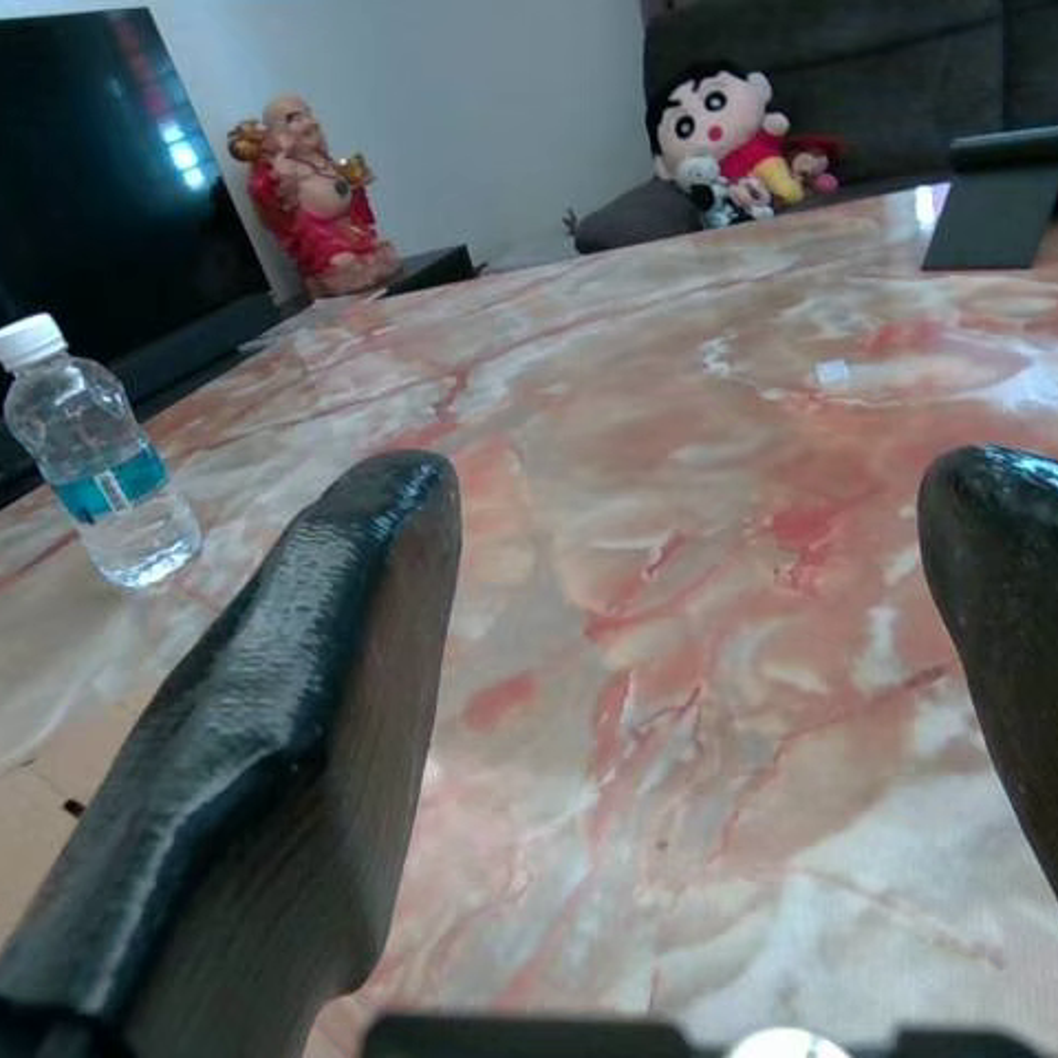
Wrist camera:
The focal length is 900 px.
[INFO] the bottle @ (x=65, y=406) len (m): 0.14
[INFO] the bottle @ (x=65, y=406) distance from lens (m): 0.42
